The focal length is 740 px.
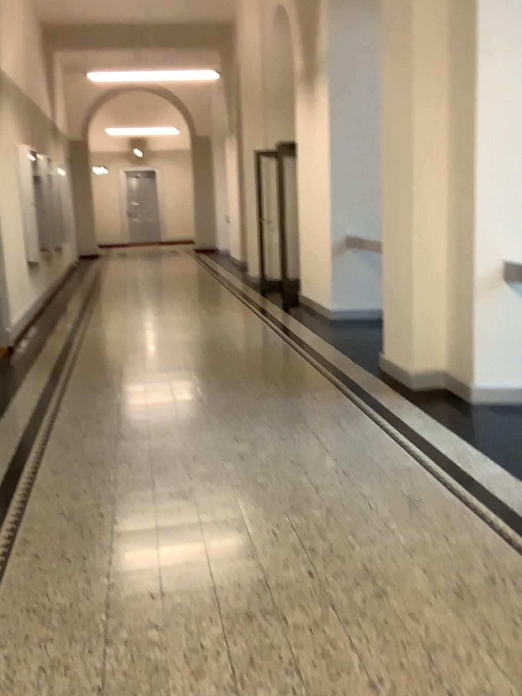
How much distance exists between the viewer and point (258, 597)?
9.10ft

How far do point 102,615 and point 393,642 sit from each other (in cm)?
102

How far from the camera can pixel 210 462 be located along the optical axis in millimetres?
4181

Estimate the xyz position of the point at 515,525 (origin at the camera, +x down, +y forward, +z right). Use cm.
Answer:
(76, 326, 110)

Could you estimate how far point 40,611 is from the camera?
2.73 m

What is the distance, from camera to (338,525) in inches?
132

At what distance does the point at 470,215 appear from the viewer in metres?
4.80

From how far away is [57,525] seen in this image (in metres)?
3.45

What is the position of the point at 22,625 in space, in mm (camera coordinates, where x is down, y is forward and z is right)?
(977, 2650, -841)

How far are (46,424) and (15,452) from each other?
0.52 meters

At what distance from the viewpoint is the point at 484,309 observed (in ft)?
16.1

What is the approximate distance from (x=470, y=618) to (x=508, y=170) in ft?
10.1

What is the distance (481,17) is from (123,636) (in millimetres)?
4137

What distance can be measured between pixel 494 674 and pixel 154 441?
2.65 metres

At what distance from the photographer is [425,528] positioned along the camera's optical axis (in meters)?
3.28

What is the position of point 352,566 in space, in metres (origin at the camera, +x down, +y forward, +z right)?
(0.86, 2.98, 0.36)

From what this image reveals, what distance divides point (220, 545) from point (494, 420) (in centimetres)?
229

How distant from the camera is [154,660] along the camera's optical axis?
2.43 m
